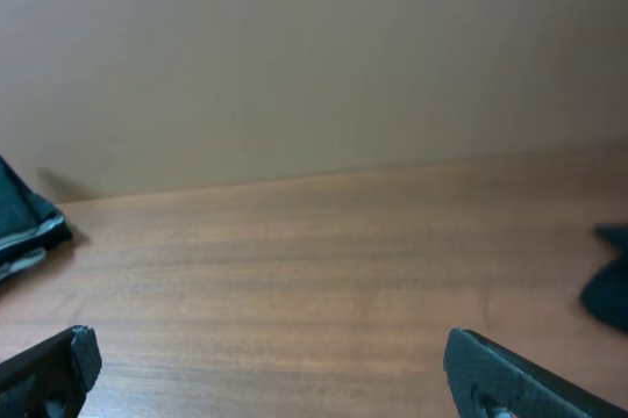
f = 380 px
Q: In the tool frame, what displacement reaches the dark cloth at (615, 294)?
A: The gripper should go 29.0 centimetres to the right, 12.7 centimetres down and 18.8 centimetres forward.
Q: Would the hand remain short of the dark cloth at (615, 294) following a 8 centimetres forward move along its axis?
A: Yes
